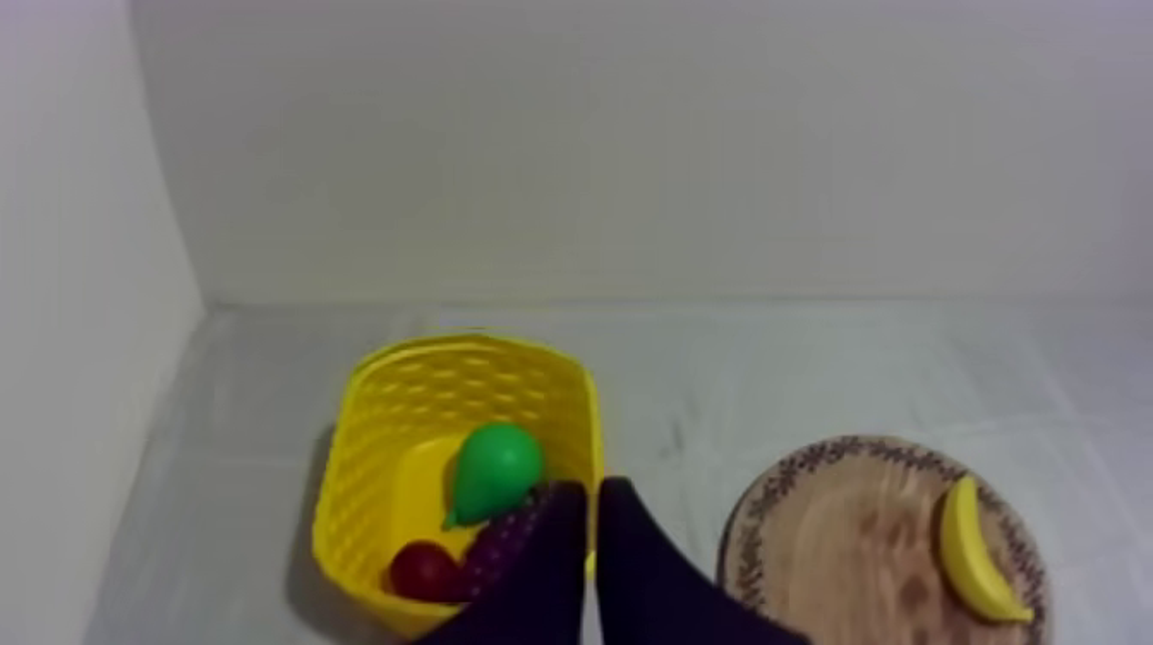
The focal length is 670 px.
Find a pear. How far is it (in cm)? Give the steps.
Position in the image: (495, 467)
Edge pixels: (453, 471), (541, 482)
Apparent size = √((541 − 453)² + (482 − 471)²) = 89 px
Physical size ≈ 7.2 cm
Distance from the camera = focal length × physical size / apparent size = 670 × 7.2 / 89 = 54.2 cm
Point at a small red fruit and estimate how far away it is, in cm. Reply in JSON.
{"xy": [422, 568], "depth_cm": 42.5}
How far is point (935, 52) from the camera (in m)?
0.56
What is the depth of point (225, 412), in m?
0.59
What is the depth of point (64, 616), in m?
0.37
